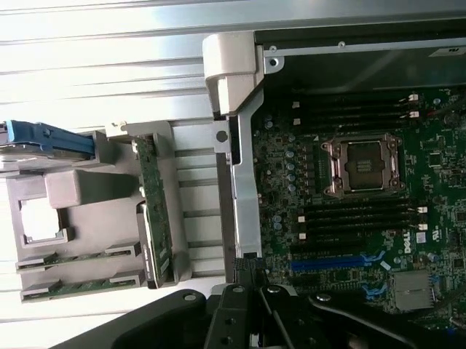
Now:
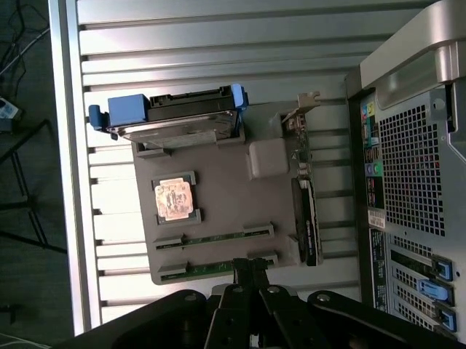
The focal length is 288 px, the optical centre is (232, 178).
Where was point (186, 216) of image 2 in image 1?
[53, 236]
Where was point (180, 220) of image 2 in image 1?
[47, 240]
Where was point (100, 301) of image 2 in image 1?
out of view
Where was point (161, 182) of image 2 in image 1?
[27, 202]
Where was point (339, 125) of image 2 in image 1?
[211, 144]
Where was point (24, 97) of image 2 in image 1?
out of view
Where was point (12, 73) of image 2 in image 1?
out of view
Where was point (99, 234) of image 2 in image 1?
out of view
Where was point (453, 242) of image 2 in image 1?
hidden
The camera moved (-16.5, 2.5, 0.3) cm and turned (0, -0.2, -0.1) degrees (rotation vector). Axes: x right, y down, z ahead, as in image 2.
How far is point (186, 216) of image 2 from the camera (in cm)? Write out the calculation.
Same point in image 1: (53, 236)
Lens distortion: small
With the camera's turn undone = (53, 236) rotated by (0, 0.2, 0.1) degrees = (54, 236)
Parallax in x = 54 − 186 = -132 px
Pixels from centre = 54 − 232 = -178 px
Depth = (focal length × move right − pixels from centre × move ahead) ÷ parallax = (288 × (-16.5) − (-178) × 0.3) ÷ (-132) = (-4752 − (-53.4)) ÷ (-132) = -4698.6 ÷ (-132) = 35.6 cm
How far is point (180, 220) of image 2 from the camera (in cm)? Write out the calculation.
Same point in image 1: (47, 240)
Lens distortion: small
With the camera's turn undone = (47, 240) rotated by (0, 0.2, 0.1) degrees = (48, 240)
Parallax in x = 48 − 180 = -132 px
Pixels from centre = 48 − 232 = -184 px
Depth = (focal length × move right − pixels from centre × move ahead) ÷ parallax = (288 × (-16.5) − (-184) × 0.3) ÷ (-132) = (-4752 − (-55.2)) ÷ (-132) = -4696.8 ÷ (-132) = 35.6 cm
